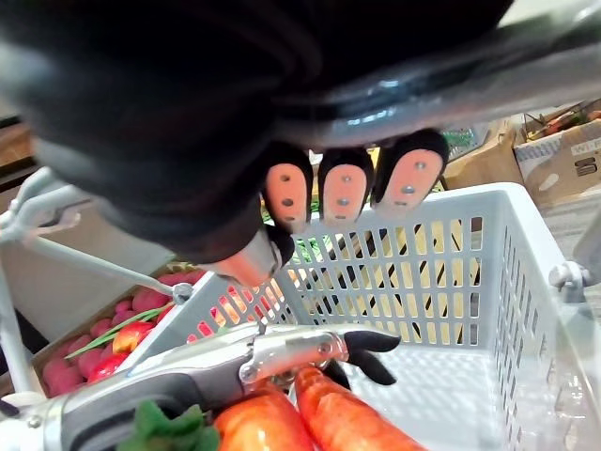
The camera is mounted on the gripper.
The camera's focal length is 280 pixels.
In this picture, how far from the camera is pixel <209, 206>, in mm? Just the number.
65

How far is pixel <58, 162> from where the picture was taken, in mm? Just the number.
53

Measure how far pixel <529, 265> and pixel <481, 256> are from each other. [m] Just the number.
0.099

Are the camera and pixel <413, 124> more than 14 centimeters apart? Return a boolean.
False

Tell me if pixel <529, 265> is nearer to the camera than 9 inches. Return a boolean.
True

